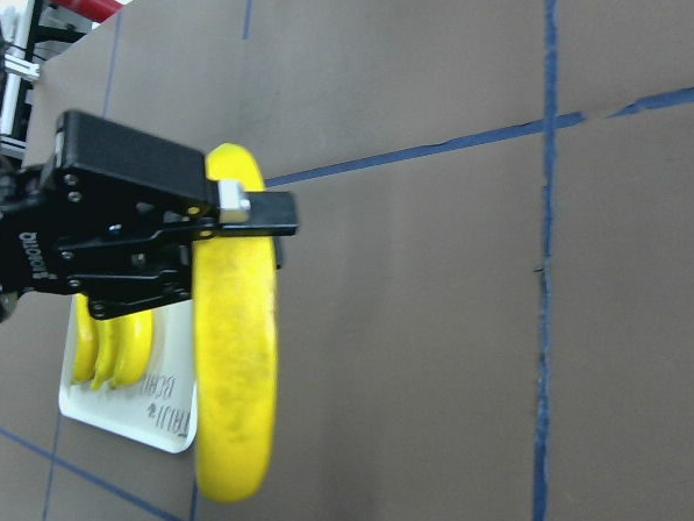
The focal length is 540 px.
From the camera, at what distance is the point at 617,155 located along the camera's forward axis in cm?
37.3

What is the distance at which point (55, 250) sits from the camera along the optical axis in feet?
0.807

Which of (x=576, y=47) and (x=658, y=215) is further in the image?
(x=576, y=47)

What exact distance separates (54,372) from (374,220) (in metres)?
0.618

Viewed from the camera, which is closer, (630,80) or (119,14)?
(630,80)

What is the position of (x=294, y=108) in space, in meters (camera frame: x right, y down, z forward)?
(-0.057, -0.164, 0.579)

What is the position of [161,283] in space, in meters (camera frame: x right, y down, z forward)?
(-0.099, 0.012, 0.284)

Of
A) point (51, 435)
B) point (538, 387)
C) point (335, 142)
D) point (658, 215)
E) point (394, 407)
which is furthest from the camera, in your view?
point (51, 435)

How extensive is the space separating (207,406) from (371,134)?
0.315 metres

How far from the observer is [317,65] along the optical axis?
568 mm

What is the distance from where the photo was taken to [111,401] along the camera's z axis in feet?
2.333

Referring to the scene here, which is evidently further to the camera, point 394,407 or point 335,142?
point 335,142

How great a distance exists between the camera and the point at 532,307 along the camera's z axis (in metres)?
0.393

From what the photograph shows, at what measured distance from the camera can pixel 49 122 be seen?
3.221 ft

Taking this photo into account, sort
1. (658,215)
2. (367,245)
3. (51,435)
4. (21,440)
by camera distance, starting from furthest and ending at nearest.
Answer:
(21,440)
(51,435)
(367,245)
(658,215)

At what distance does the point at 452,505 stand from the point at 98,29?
92.6cm

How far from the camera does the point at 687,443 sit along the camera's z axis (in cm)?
32.5

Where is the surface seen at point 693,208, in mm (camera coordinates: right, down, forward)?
(218, -33, 341)

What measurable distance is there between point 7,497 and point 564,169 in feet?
3.129

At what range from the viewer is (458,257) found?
0.435 m

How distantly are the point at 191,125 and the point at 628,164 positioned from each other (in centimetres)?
52.6

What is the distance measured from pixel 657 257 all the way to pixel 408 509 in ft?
0.863

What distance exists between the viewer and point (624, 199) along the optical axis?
36.6 centimetres
